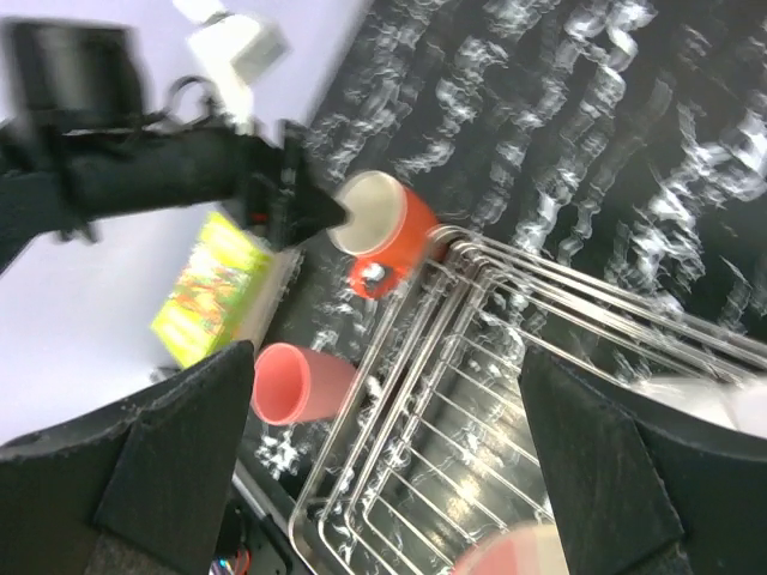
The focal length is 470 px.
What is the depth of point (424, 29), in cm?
58.2
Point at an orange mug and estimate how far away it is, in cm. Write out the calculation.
Position in the image: (385, 232)
Opposite edges: (337, 194), (411, 269)
Size in pixels = sqrt((411 - 337)**2 + (269 - 194)**2) = 105 px
Actual size ~ 10.6 cm
Distance = focal length * actual size / size in pixels = 470 * 10.6 / 105 = 47.4 cm
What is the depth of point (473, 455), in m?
0.44
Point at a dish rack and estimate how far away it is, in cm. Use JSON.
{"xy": [427, 467], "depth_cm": 46.7}
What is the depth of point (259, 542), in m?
0.56
